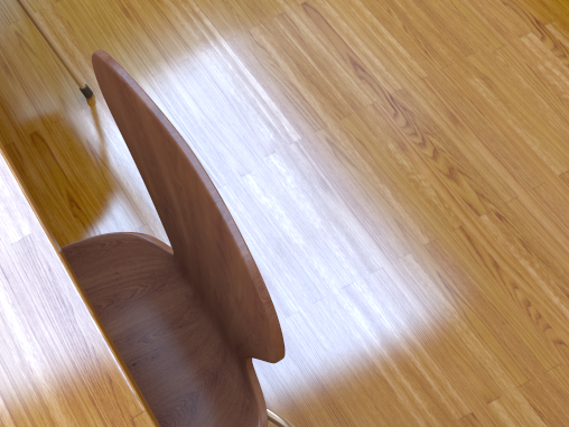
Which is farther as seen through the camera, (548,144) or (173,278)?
(548,144)

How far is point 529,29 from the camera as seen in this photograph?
1.84 m

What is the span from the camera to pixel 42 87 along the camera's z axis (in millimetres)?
1948

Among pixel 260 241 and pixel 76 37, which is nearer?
pixel 260 241

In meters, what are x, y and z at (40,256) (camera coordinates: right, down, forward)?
(-0.25, 0.04, 1.01)

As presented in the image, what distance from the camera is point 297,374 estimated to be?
155 centimetres

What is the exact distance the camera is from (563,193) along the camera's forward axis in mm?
1647

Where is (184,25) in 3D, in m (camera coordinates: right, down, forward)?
(-0.20, -0.37, 1.98)

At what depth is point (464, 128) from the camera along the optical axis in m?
1.75

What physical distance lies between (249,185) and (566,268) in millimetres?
560

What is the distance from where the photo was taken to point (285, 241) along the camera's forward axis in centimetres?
168

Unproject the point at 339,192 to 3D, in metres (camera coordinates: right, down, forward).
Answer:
(0.10, -0.04, 1.72)

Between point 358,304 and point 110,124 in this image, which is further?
point 110,124

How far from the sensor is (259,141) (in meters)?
1.80

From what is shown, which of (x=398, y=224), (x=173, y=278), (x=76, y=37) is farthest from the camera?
(x=76, y=37)

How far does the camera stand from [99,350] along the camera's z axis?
3.11 ft

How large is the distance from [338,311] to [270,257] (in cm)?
16

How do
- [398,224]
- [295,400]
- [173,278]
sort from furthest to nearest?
[398,224] > [295,400] > [173,278]

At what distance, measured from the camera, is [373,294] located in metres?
1.61

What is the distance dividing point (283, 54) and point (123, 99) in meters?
0.90

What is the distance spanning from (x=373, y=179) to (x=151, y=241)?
0.58 metres

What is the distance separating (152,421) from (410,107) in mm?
1025

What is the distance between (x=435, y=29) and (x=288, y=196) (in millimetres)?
442
